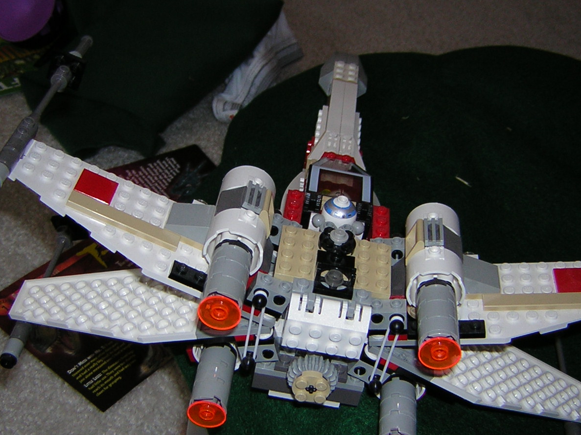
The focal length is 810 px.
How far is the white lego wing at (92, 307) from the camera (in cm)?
37.5
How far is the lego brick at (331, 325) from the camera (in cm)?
32.3
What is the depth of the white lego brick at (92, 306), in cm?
37.5
